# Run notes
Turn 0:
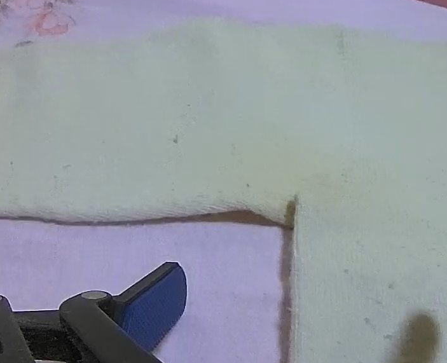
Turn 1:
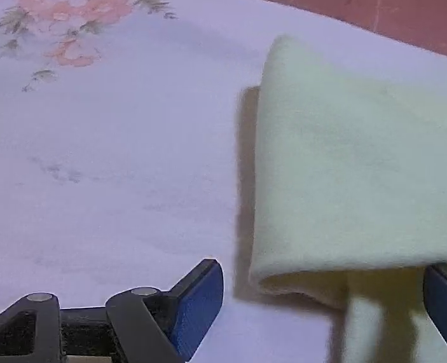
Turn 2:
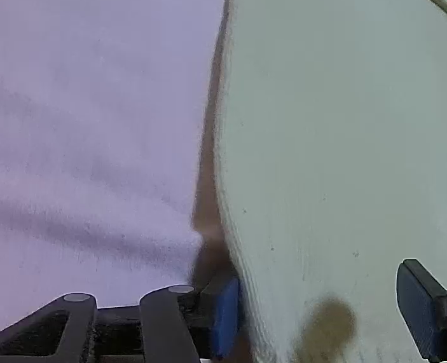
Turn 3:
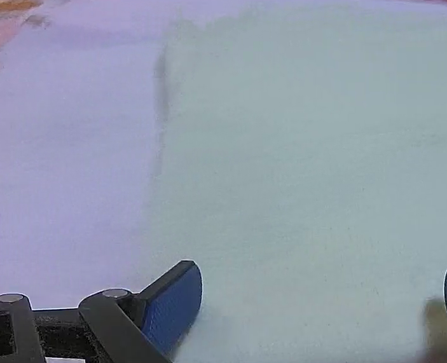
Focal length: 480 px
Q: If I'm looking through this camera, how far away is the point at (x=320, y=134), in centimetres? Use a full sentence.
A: The point at (x=320, y=134) appears at a camera distance of 21.4 centimeters.
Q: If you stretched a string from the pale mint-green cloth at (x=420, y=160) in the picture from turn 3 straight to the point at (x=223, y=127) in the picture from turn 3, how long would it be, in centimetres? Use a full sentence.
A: distance from the pale mint-green cloth at (x=420, y=160) in the picture from turn 3 to the point at (x=223, y=127) in the picture from turn 3 is roughly 9.4 centimeters
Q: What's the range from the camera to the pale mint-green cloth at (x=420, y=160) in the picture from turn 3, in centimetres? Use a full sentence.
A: From where the picture was taken, the pale mint-green cloth at (x=420, y=160) in the picture from turn 3 is about 19.7 centimeters away.
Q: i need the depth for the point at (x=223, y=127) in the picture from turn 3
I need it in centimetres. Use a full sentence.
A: Seen from the camera, the point at (x=223, y=127) in the picture from turn 3 lies at a depth of 23.0 centimeters.
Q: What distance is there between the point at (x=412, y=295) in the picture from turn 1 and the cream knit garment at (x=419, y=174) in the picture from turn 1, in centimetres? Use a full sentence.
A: Measured in 3D, the distance from the point at (x=412, y=295) in the picture from turn 1 to the cream knit garment at (x=419, y=174) in the picture from turn 1 is 4.6 centimeters.
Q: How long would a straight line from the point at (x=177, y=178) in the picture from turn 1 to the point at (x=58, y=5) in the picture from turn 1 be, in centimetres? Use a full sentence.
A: The distance from the point at (x=177, y=178) in the picture from turn 1 to the point at (x=58, y=5) in the picture from turn 1 is 17.8 centimeters.
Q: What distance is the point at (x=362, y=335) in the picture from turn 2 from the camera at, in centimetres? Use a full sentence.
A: Looking through the camera, the point at (x=362, y=335) in the picture from turn 2 is about 14.9 centimeters away.
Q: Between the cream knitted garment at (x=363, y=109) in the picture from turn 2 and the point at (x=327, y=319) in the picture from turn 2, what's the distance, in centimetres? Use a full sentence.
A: As the crow flies, the cream knitted garment at (x=363, y=109) in the picture from turn 2 to the point at (x=327, y=319) in the picture from turn 2 is 12.7 centimeters.
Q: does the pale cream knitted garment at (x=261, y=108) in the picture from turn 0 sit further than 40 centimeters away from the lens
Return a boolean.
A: False
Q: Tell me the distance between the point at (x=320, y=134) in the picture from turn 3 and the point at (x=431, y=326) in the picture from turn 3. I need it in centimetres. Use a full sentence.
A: The vector from the point at (x=320, y=134) in the picture from turn 3 to the point at (x=431, y=326) in the picture from turn 3 has a length of 10.6 centimeters.
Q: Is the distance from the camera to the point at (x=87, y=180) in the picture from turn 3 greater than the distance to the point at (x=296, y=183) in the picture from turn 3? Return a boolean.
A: True
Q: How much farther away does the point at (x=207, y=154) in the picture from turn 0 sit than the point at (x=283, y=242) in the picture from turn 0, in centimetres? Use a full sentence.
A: The depth gap between the point at (x=283, y=242) in the picture from turn 0 and the farther point at (x=207, y=154) in the picture from turn 0 is 2.8 centimeters.
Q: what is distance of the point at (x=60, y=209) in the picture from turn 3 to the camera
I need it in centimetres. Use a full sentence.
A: The range from the camera to the point at (x=60, y=209) in the picture from turn 3 is 21.0 centimeters.
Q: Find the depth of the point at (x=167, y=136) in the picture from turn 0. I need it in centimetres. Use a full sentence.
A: Judging by eye, the point at (x=167, y=136) in the picture from turn 0 is 21.7 centimeters from the camera.
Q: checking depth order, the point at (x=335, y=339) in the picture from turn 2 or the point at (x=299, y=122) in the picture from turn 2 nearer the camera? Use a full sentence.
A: Of the point at (x=335, y=339) in the picture from turn 2 and the point at (x=299, y=122) in the picture from turn 2, the lower depth value goes to the point at (x=335, y=339) in the picture from turn 2.
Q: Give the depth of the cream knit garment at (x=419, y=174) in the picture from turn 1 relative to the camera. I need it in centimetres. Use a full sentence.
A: From where the picture was taken, the cream knit garment at (x=419, y=174) in the picture from turn 1 is about 16.5 centimeters away.
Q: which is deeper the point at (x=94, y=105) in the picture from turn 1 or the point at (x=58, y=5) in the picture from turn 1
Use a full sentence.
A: Of the point at (x=94, y=105) in the picture from turn 1 and the point at (x=58, y=5) in the picture from turn 1, the one with the larger depth is the point at (x=58, y=5) in the picture from turn 1.
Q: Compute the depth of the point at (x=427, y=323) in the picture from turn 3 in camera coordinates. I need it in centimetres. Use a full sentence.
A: The point at (x=427, y=323) in the picture from turn 3 has a depth from the camera of 13.6 centimeters.
